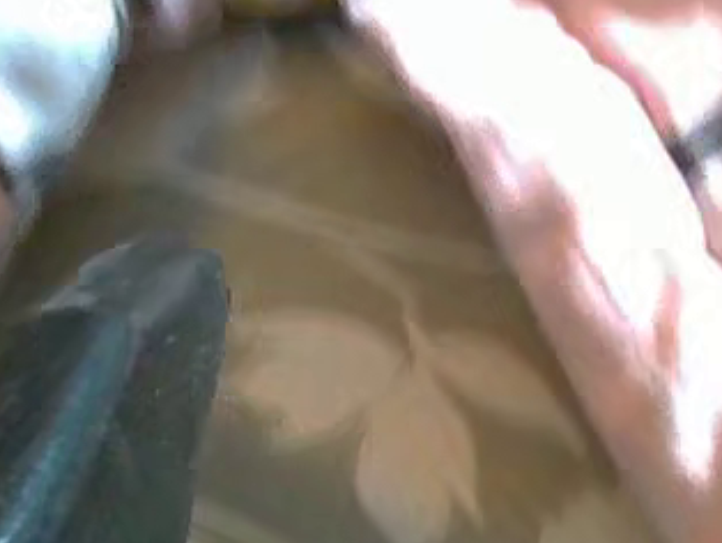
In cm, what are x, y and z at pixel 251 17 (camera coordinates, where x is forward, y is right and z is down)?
(23.3, -2.7, -6.3)

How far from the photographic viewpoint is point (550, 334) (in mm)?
184

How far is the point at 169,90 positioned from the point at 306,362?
75 millimetres

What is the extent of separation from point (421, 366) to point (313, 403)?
0.103ft

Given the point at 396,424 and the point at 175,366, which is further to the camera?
the point at 396,424

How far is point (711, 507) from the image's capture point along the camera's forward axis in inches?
6.59

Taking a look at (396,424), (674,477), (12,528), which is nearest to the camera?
(12,528)

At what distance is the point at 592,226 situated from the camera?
0.177m

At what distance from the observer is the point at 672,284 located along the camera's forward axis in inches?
6.87

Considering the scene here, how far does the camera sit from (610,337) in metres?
0.175

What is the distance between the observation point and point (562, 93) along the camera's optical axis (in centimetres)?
18.5

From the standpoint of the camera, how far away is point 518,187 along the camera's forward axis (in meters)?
0.179

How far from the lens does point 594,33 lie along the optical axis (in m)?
0.196

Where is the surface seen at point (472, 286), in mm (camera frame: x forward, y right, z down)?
(206, 25, 3)

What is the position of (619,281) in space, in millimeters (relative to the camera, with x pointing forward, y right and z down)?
(175, 50, 2)

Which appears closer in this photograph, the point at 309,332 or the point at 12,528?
the point at 12,528

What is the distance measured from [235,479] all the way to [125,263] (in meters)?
0.176

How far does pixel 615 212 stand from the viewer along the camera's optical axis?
0.178m

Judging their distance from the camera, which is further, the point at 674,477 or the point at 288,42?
the point at 288,42

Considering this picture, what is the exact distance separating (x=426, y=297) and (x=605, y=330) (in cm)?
4.9

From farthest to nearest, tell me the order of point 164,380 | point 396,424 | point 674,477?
1. point 396,424
2. point 674,477
3. point 164,380

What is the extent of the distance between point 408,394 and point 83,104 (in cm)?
9.6

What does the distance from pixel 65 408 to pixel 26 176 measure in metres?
0.147
